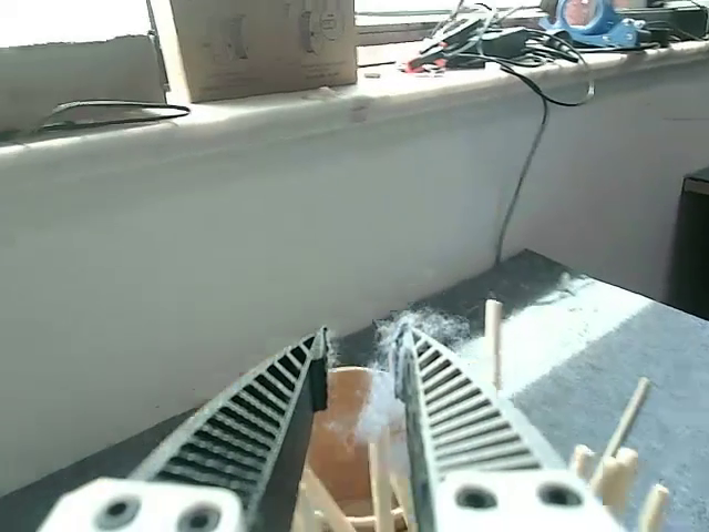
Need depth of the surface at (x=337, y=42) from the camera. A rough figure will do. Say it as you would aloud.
fifty centimetres
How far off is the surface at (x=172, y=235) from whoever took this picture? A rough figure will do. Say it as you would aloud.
forty-two centimetres
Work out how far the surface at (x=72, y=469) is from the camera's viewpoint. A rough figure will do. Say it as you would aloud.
forty-two centimetres
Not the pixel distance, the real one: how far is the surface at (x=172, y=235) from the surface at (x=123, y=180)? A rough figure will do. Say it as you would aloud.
six centimetres
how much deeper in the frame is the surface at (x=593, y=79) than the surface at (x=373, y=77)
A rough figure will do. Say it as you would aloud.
twelve centimetres
